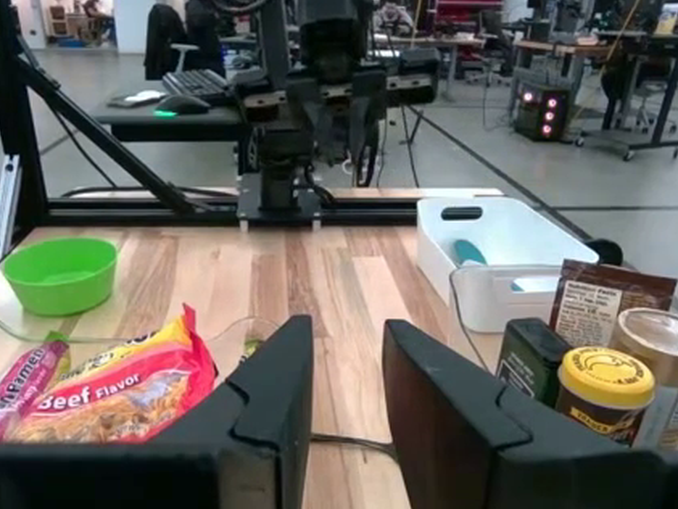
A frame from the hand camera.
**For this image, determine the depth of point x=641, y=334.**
Approximately 36.1 cm.

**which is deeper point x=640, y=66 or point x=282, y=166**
Point x=640, y=66.

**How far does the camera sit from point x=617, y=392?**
Approximately 30.6 cm.

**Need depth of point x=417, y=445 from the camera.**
Approximately 8.4 cm.

